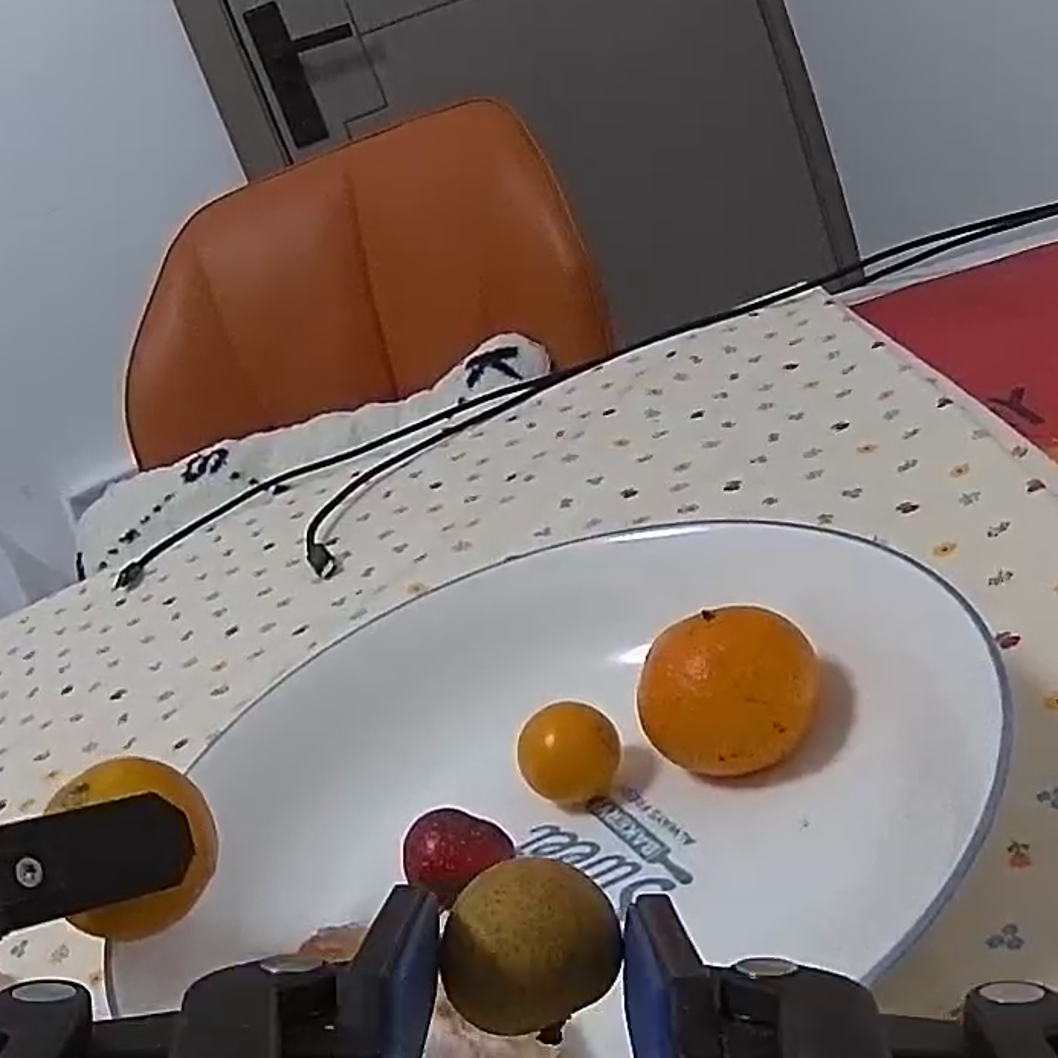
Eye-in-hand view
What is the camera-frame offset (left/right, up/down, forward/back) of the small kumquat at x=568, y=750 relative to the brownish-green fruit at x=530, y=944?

0.8 centimeters right, 0.8 centimeters up and 15.1 centimeters forward.

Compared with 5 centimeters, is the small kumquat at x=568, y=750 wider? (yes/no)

No.

